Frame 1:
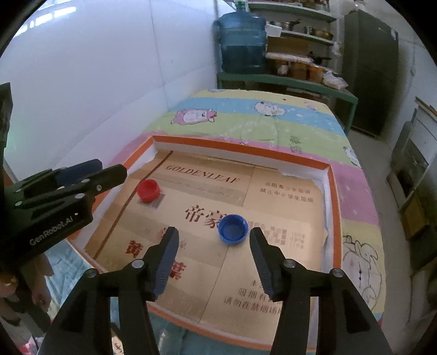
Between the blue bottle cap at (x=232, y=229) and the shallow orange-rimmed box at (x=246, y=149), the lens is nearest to the blue bottle cap.
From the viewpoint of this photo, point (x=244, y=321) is 4.5 in away.
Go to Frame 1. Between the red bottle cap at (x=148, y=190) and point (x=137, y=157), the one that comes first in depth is the red bottle cap at (x=148, y=190).
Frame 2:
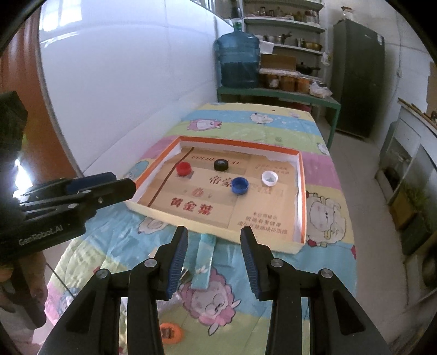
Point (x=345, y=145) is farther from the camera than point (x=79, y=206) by 51.3 in.
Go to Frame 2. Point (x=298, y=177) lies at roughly 12.1 in from the camera.
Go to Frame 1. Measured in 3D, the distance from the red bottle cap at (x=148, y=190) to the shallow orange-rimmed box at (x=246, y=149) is 5.8 in.
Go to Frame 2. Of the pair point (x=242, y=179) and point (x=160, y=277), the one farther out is point (x=242, y=179).
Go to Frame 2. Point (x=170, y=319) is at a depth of 6.1 in.
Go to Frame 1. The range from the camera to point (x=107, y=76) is 9.4 in.
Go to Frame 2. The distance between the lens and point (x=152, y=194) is 12.2 in.
